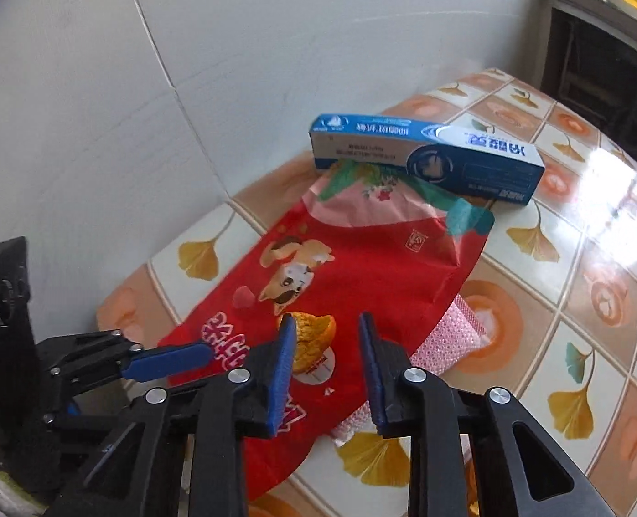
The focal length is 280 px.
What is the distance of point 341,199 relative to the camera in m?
0.19

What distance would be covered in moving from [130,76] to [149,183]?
0.10 meters

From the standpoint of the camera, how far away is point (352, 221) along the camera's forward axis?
0.17 m

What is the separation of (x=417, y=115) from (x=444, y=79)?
19.8 centimetres

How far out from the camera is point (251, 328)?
0.535 feet

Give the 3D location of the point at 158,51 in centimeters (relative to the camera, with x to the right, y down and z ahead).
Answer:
(-12.8, -16.2, 14.7)

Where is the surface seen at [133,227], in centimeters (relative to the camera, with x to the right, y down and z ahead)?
(-18.1, -2.9, 23.0)

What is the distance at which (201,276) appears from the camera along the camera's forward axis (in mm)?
207

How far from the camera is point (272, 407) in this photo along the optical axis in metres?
0.07

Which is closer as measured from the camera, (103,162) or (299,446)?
(299,446)

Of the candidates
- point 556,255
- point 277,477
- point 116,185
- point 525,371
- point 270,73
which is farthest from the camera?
point 270,73

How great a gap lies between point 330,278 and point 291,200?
0.10 metres

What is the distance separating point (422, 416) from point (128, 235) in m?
0.28

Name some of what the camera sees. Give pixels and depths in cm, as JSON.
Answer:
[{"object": "bag", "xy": [359, 264], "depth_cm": 15.5}, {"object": "blue toothpaste box", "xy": [427, 160], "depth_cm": 19.6}, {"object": "peel", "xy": [311, 337], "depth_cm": 13.3}]

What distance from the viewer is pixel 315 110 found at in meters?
0.28

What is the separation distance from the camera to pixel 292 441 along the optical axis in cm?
10.7

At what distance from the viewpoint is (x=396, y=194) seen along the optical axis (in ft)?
0.54

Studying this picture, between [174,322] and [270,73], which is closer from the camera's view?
[174,322]
